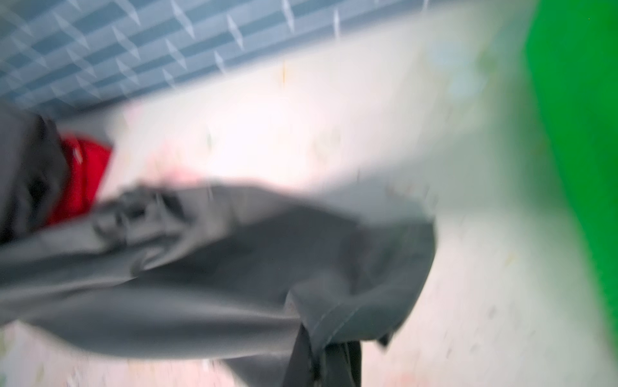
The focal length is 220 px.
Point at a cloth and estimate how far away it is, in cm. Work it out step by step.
Location: (87, 155)
Endpoints: (73, 217), (87, 139)
Size in the image = √((87 - 73)² + (217 - 139)²) = 79 px
Actual size ≈ 13.2 cm
Depth = focal length · actual size / size in the image = 220 · 13.2 / 79 = 36.8 cm
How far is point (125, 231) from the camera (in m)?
0.334
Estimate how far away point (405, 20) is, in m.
0.278
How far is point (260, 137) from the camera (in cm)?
31.1
